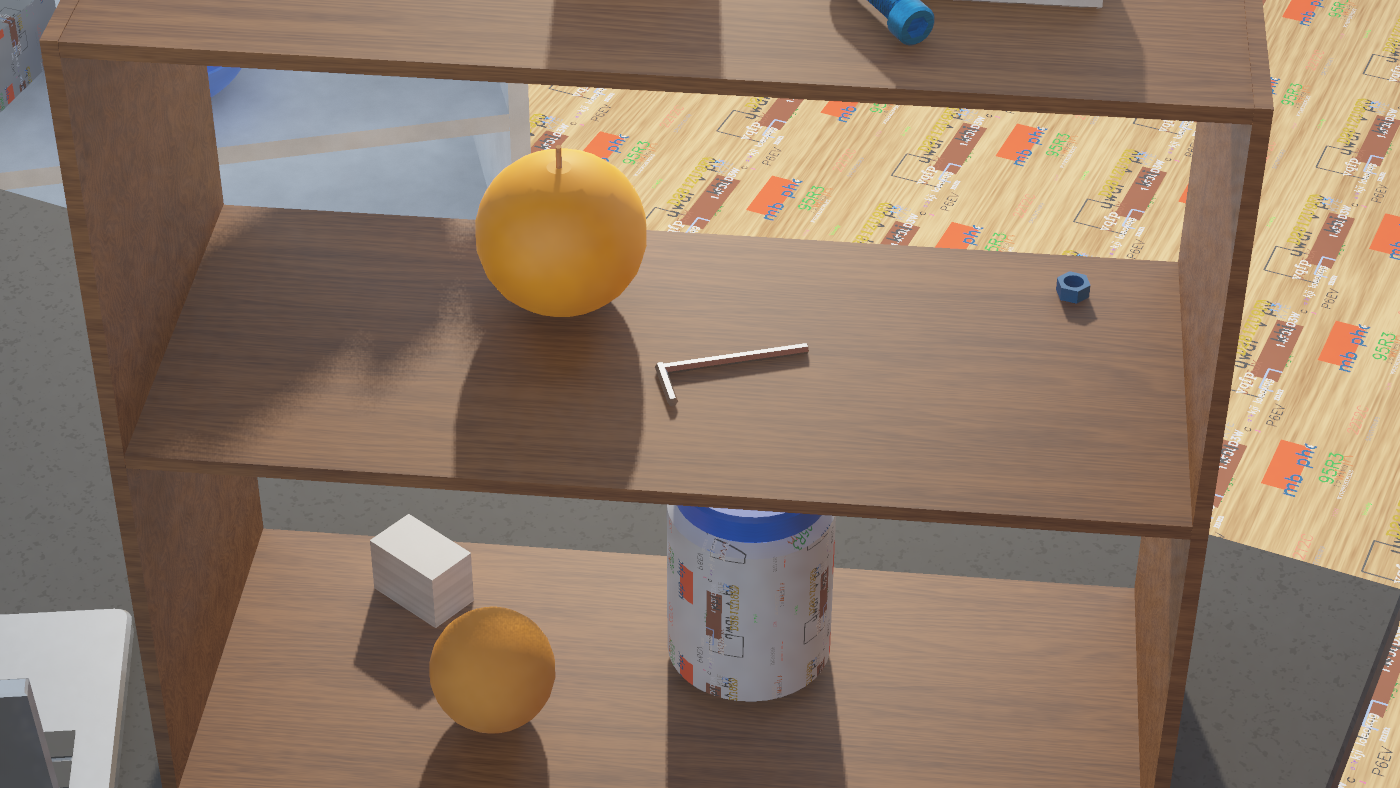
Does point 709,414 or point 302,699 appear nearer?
point 709,414

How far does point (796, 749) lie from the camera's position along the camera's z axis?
1291mm

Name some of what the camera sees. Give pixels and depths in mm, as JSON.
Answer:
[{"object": "hex key", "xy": [720, 361], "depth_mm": 1193}, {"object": "ball", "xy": [492, 670], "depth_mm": 1261}]

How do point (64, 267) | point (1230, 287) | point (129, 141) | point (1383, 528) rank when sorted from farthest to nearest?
point (1383, 528) > point (64, 267) > point (129, 141) > point (1230, 287)

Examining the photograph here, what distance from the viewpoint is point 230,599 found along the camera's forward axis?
1347mm

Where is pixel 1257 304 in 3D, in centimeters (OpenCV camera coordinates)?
(58.8, -9.4, 302.2)

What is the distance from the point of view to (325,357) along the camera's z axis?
1.199 metres

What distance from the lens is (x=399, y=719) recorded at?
51.36 inches

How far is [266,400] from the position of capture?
1176 mm

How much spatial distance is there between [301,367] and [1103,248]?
2.005 m

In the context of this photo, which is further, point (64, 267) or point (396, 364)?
point (64, 267)

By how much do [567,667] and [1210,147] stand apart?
396 mm

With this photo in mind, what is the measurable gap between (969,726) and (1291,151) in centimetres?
206.4

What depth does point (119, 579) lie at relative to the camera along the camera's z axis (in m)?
1.387

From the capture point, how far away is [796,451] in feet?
3.780

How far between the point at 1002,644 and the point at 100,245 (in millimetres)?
479

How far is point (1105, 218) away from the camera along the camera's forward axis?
314.3 centimetres

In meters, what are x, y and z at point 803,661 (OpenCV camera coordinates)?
(0.047, 0.122, 1.302)
